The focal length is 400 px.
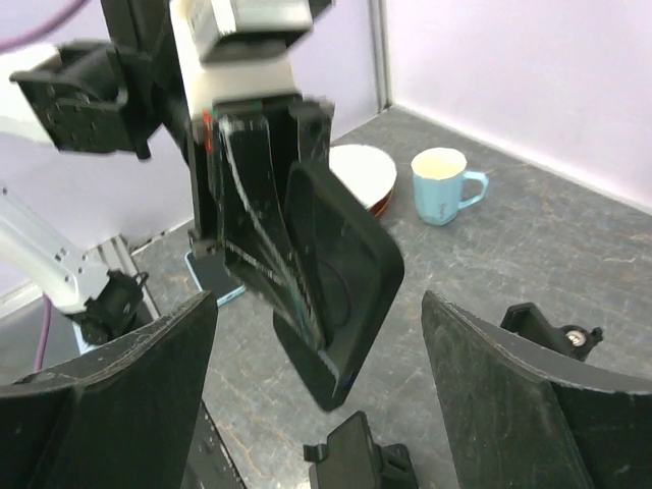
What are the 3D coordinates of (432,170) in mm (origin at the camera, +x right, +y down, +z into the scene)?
(173, -119, 636)

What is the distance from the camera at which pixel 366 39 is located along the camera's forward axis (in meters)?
0.931

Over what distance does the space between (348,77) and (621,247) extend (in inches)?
26.57

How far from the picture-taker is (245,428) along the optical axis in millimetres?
501

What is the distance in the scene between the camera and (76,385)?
68 millimetres

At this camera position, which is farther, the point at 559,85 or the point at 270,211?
the point at 559,85

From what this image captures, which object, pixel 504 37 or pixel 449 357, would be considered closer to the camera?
pixel 449 357

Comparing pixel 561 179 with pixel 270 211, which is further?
pixel 561 179

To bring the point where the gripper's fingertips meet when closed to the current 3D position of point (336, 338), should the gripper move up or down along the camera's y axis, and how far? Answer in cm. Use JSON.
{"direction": "down", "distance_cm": 2.6}

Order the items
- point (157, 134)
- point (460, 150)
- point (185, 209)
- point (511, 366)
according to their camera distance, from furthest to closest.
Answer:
1. point (185, 209)
2. point (460, 150)
3. point (157, 134)
4. point (511, 366)

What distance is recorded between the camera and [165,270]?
73.1 cm

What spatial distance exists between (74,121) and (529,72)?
720mm

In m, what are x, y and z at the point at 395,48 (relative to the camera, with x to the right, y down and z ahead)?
(0.169, -0.465, 0.935)

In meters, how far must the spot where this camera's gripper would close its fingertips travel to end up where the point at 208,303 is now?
0.040

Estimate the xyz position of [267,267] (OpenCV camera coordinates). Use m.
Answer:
(-0.032, 0.012, 0.223)

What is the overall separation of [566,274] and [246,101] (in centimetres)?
55.3

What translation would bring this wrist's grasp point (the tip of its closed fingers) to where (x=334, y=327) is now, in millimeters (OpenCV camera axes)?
(7, 20, 51)

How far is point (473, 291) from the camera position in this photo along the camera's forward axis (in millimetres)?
580

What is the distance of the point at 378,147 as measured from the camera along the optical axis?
0.885 meters

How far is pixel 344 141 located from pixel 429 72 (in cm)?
24.0

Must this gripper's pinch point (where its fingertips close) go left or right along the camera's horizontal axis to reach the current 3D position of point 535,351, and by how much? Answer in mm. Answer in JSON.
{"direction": "right", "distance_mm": 50}

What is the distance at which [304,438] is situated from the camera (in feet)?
1.573

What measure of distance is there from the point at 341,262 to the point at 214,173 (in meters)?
0.080

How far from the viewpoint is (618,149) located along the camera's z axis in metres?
0.640

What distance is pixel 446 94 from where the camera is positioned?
34.56 inches

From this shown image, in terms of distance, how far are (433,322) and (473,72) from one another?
2.636ft

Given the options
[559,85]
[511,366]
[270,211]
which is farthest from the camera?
[559,85]
